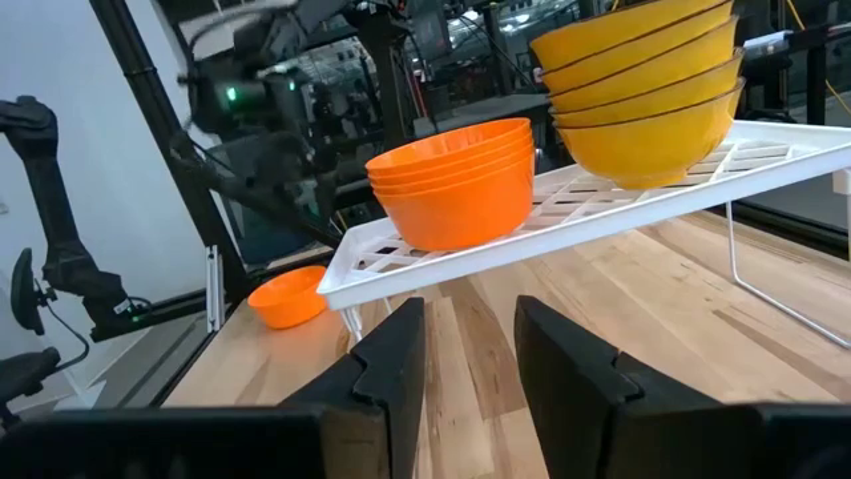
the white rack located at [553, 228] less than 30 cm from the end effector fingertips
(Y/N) Y
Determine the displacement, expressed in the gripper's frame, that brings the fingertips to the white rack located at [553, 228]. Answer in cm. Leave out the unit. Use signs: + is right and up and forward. (6.5, -2.9, 15.2)
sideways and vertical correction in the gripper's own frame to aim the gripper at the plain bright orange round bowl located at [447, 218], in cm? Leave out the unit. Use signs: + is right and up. (0.1, -2.7)
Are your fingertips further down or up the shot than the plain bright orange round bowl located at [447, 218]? down
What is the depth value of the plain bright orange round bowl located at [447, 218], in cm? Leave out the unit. 27.3
